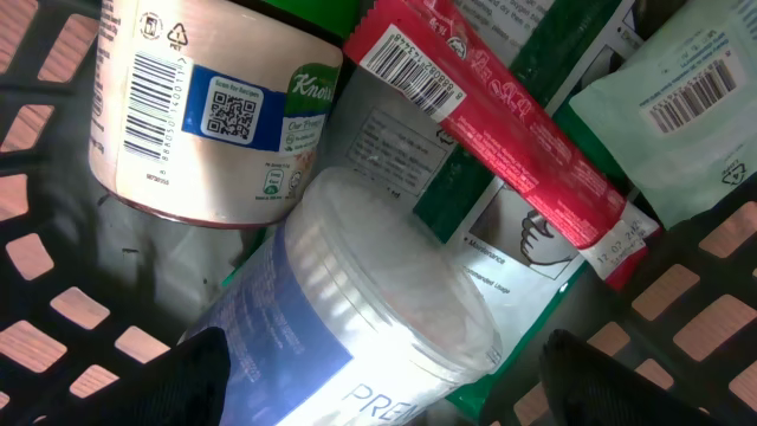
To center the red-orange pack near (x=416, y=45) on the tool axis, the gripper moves 1.2cm to the right and 6.7cm up.
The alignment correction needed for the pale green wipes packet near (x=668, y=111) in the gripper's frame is 10.0cm to the right and 4.6cm up.
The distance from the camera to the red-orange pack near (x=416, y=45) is 11.8cm.
